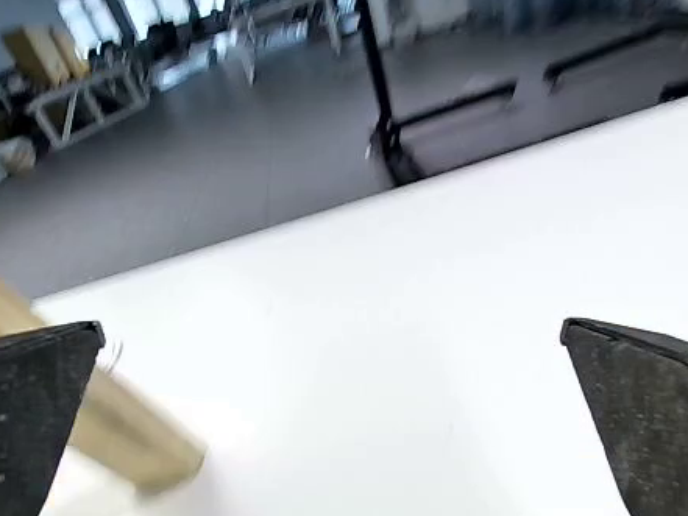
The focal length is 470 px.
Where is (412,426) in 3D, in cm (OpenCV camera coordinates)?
(3.3, 8.0, 22.0)

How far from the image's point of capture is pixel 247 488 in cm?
21.1

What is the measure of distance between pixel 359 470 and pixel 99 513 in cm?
13.4

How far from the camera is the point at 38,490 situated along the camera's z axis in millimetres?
70

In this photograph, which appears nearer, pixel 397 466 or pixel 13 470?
pixel 13 470

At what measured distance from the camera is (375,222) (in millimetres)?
419

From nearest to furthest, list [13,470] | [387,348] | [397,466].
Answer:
[13,470]
[397,466]
[387,348]

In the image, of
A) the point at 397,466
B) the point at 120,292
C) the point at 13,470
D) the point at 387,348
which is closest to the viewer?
the point at 13,470

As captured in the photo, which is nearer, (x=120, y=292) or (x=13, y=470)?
(x=13, y=470)

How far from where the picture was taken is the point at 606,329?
0.284 ft

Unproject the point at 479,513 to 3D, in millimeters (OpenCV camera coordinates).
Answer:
(52, 98, 176)

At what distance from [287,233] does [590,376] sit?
1.226 feet

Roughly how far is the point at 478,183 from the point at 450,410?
0.256m

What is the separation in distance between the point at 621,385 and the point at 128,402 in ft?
0.649

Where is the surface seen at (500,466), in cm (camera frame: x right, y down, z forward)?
(6.4, 8.6, 19.2)

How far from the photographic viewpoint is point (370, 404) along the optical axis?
239 mm

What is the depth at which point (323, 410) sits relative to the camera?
24.2 centimetres

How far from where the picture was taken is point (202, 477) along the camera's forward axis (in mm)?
223

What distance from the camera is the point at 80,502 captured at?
0.228 meters

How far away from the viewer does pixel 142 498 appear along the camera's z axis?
0.727 feet

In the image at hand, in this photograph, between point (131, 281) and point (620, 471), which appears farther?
point (131, 281)

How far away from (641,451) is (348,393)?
186 millimetres
